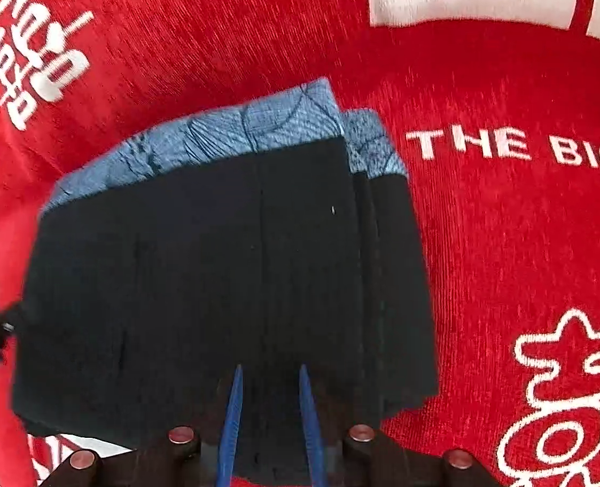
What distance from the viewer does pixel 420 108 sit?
0.218 metres

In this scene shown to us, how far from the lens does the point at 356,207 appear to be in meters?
0.144

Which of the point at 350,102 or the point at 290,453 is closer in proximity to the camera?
the point at 290,453

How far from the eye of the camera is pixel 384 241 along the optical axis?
145 mm

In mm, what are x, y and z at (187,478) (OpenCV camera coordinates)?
(-25, 53, 58)

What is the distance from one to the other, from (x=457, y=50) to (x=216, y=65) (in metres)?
0.172

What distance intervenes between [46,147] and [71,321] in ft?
0.782

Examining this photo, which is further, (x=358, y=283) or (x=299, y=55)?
(x=299, y=55)

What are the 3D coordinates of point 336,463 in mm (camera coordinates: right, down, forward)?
(10, 51, 65)

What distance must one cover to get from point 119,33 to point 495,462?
0.352 meters

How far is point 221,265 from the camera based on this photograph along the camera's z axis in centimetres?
14.5

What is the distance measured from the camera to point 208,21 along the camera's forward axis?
0.175 m

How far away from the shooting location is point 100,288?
0.501ft

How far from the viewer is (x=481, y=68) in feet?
0.632

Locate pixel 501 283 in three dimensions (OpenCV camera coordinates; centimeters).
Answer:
(11.4, 1.8, 16.0)

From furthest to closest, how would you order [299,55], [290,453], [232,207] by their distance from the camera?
[299,55] > [232,207] > [290,453]

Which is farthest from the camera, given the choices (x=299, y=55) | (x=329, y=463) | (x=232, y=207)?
(x=299, y=55)

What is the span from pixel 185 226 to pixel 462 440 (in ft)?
0.591

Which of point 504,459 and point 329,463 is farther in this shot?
point 504,459

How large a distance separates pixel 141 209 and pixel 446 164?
186mm

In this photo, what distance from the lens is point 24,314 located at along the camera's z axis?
140 mm

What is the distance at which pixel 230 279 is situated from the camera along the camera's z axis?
142 millimetres

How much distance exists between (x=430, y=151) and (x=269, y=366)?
6.64 inches
